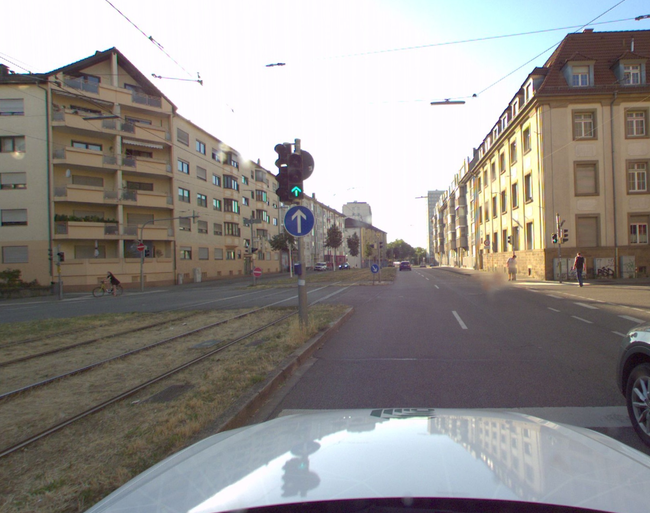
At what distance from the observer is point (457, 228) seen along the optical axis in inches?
2085

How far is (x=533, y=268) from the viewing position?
2475 centimetres

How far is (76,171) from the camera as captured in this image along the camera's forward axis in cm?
3538

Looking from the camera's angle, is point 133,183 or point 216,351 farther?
point 133,183

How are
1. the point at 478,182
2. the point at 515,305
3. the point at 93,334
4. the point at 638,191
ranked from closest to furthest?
the point at 93,334, the point at 515,305, the point at 638,191, the point at 478,182

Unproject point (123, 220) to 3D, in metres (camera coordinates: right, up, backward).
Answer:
(-16.46, 2.94, -36.94)

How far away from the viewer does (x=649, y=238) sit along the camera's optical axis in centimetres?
2157

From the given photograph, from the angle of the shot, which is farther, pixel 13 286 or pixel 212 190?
pixel 212 190

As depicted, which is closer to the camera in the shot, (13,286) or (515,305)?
(515,305)

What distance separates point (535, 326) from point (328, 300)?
8.33m

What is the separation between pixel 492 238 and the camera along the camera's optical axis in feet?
119

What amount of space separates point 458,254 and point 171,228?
130ft

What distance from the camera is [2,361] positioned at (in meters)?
7.38

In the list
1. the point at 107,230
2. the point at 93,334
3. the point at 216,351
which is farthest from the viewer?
the point at 107,230

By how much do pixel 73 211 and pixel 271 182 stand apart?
32.7m

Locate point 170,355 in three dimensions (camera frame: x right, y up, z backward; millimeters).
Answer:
(-2433, -1618, -7007)

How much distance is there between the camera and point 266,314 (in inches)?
477

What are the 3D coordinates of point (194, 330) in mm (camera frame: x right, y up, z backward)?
(-2860, -1668, -9653)

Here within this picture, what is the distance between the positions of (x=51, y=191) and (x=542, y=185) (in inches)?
1378

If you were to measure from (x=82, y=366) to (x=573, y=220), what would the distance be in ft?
82.6

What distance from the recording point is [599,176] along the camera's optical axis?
22029 mm

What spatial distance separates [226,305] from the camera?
48.8 ft

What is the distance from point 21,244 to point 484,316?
119 feet
